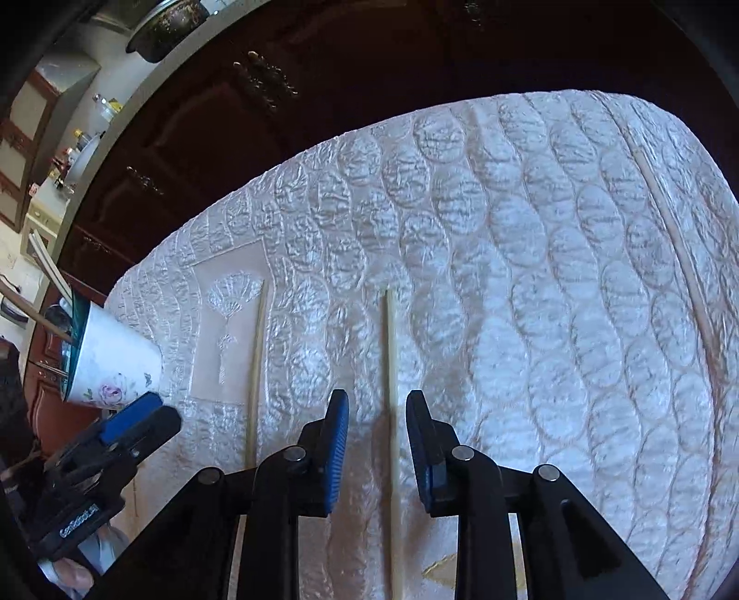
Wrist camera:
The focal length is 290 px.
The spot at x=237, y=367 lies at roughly 0.211 meters from the camera.
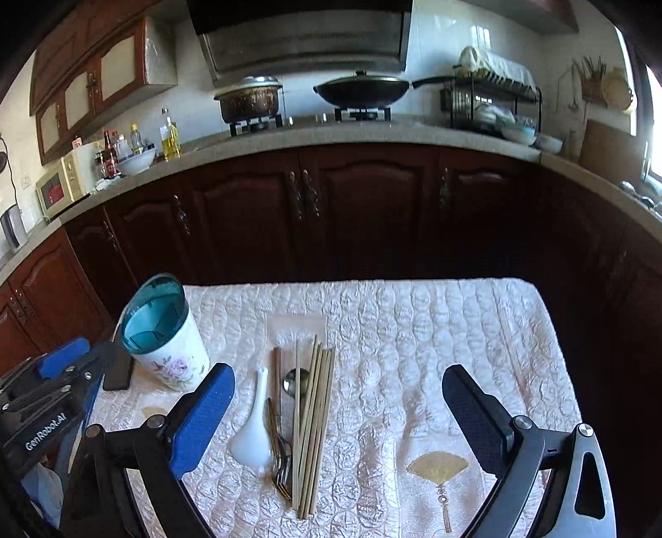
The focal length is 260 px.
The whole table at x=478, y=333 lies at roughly 0.324 meters from the camera.
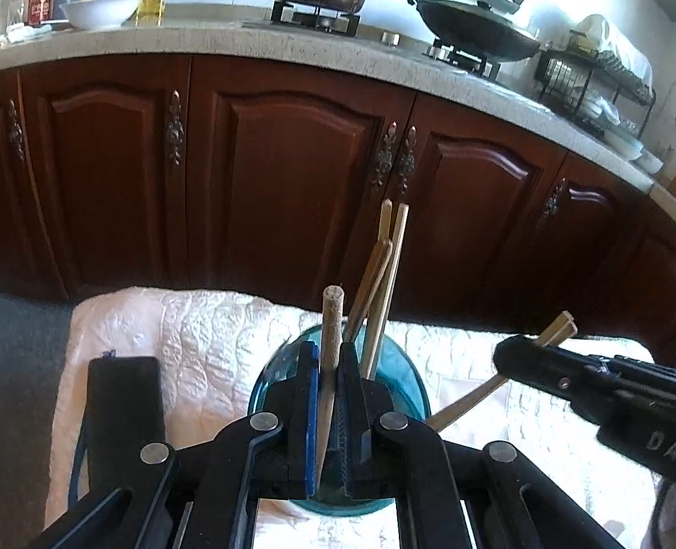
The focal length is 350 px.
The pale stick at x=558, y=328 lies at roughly 0.164 meters from the camera.
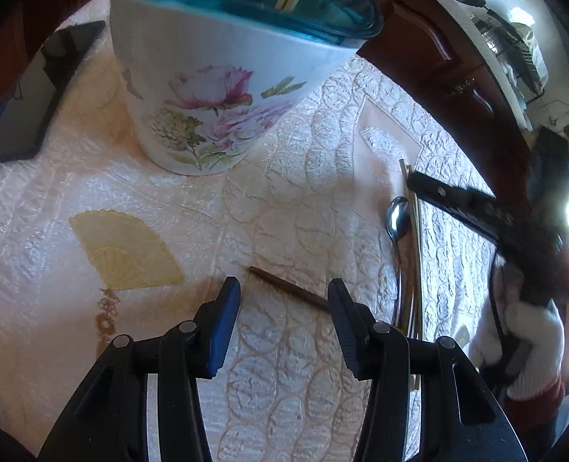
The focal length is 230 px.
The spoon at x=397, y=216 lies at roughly 0.210 meters from the camera.
